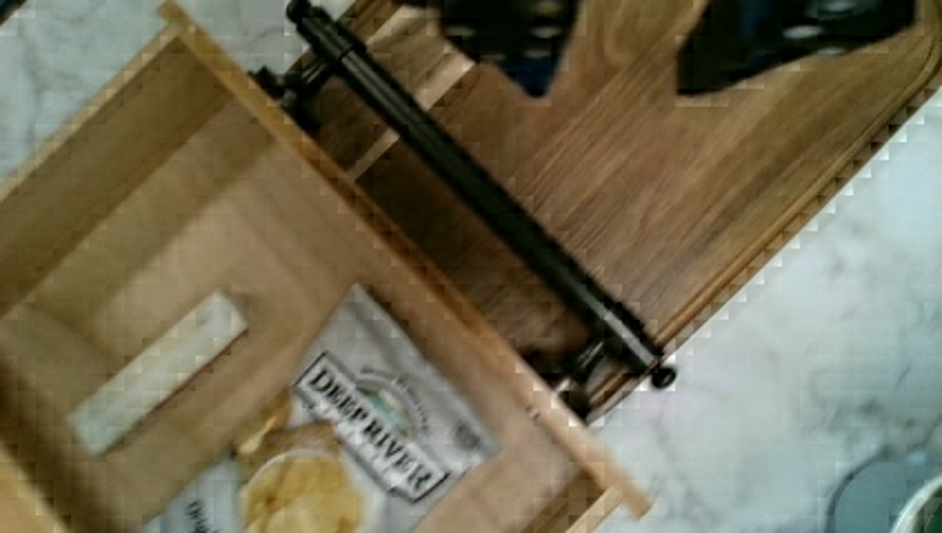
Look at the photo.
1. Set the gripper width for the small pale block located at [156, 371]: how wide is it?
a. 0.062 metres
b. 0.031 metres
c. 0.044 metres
b.
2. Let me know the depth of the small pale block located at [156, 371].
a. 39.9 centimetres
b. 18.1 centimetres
a.
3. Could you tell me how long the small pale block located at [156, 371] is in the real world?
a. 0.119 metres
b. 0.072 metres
a.
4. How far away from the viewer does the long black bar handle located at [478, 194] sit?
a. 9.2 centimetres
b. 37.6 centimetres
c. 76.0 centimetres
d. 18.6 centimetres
b.
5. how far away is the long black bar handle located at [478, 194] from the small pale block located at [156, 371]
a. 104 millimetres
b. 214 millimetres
b.
